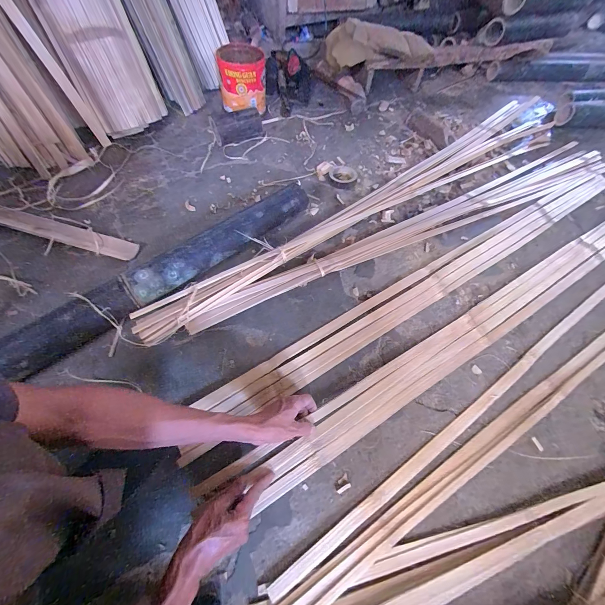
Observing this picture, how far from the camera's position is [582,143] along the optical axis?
1038mm

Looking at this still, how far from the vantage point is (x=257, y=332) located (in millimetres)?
615

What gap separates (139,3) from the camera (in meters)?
1.035

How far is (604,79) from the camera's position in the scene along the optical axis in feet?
4.114

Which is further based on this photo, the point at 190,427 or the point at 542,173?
the point at 542,173

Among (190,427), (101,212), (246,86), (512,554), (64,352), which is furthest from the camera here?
(246,86)

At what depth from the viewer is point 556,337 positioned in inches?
26.08

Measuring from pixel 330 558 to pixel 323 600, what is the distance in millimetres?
47

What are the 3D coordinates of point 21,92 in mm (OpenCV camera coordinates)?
(-701, -524, 712)

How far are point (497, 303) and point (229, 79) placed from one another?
1.025 m

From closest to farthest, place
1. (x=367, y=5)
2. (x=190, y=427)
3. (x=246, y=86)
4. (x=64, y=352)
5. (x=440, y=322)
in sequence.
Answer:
(x=190, y=427), (x=64, y=352), (x=440, y=322), (x=246, y=86), (x=367, y=5)

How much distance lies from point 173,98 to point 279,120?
1.303 ft

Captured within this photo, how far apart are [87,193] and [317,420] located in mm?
828

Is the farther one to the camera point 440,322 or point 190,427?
point 440,322

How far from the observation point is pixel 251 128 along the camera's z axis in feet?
2.930

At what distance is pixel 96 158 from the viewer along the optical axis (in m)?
0.781

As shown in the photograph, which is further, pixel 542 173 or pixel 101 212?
pixel 542 173

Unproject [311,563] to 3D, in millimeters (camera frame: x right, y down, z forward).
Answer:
(13, 400, 436)

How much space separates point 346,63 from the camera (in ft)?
3.543

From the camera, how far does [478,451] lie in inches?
20.83

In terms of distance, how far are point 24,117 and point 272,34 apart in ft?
3.407

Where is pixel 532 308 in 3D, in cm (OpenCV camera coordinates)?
(56.2, 1.4, 69.6)

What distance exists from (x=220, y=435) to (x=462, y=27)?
6.019 feet
